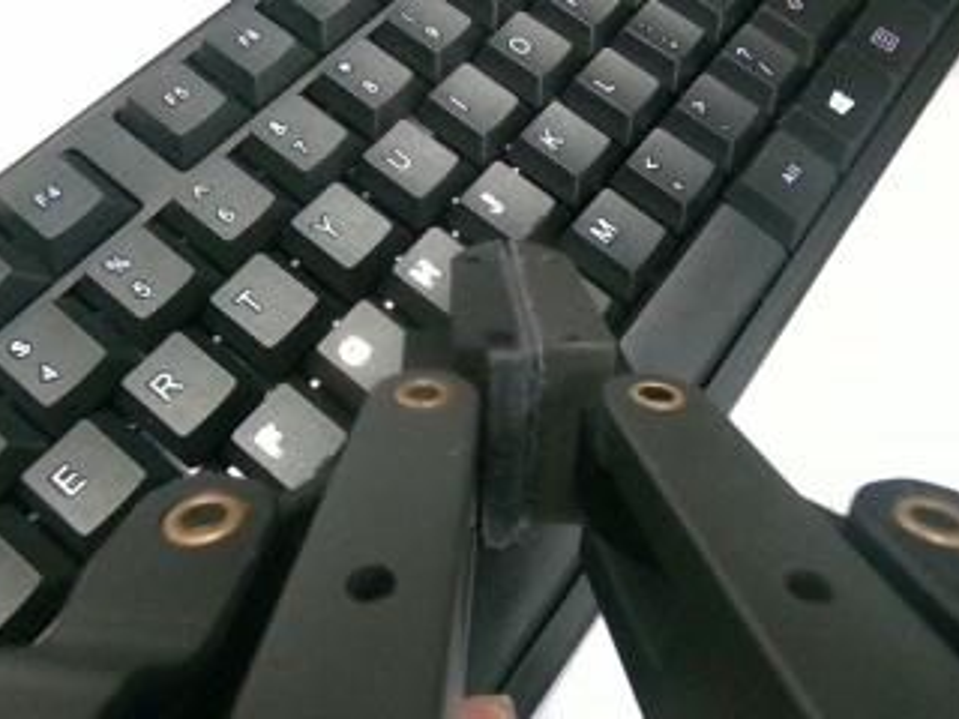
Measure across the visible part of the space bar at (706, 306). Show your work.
Real size ≈ 1.6 cm
Opposite edges: (668, 278), (738, 329)
Size in the image = √((738 − 668)² + (329 − 278)²) = 87 px
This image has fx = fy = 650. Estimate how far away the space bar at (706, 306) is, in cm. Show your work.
Depth = focal length × real size / size in the image = 650 × 1.6 / 87 = 12.0 cm
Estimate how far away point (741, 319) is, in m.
0.12
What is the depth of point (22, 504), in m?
0.10
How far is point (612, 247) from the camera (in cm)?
11.7
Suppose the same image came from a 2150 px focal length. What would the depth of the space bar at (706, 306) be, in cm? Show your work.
Depth = focal length × real size / size in the image = 2150 × 1.6 / 87 = 39.5 cm
